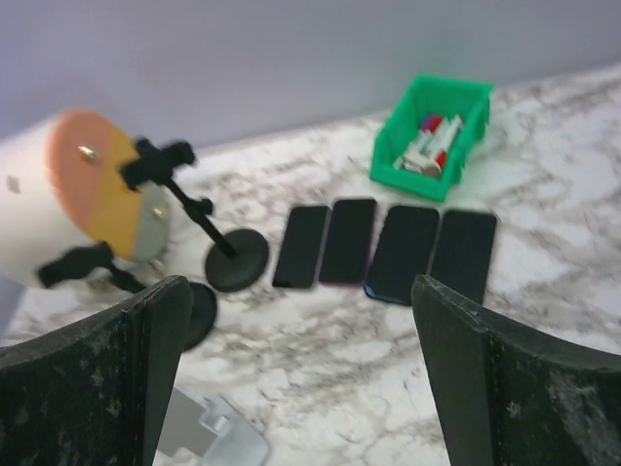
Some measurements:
distance between the surface at [335, 118] and the surface at [209, 86] ... 23 centimeters
distance from camera to the surface at [583, 174] ... 51 centimeters
measured distance the surface at [299, 399] to the surface at [306, 93] ... 49 centimeters
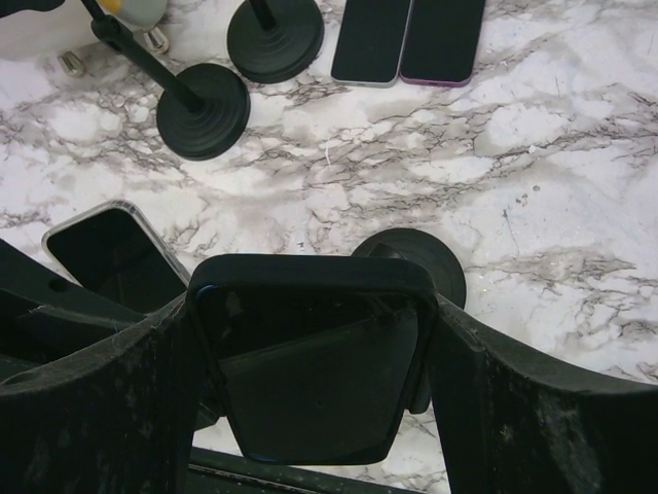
distance between the surface at [483, 231] and the surface at [198, 383] ... 30 centimeters
distance from camera to the surface at [57, 24] ... 39 centimeters
measured distance the surface at [48, 381] to the surface at [57, 24] ... 46 centimeters
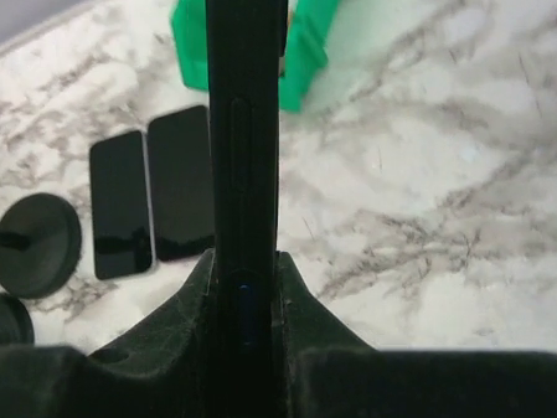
distance between the surface at [241, 288] and the surface at [63, 201] ... 46 centimeters
distance from camera to the surface at [104, 232] ... 48 centimeters
measured distance the surface at [156, 303] to the surface at [439, 36] ... 34 centimeters
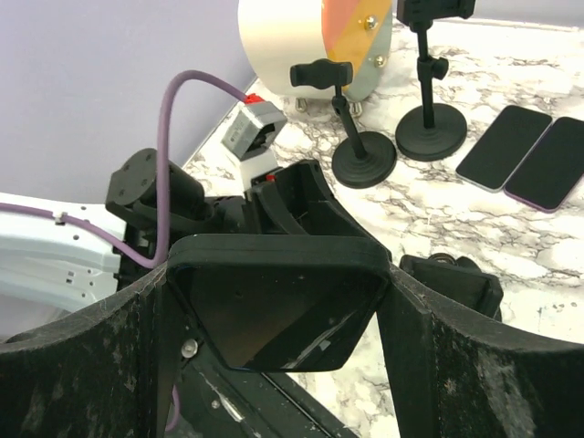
distance between the surface at [119, 254] and the surface at [299, 412] ... 32 centimeters
distance from camera to the surface at [237, 217] ... 32 centimeters
measured distance the surface at [106, 138] to the surface at [355, 329] ... 73 centimeters
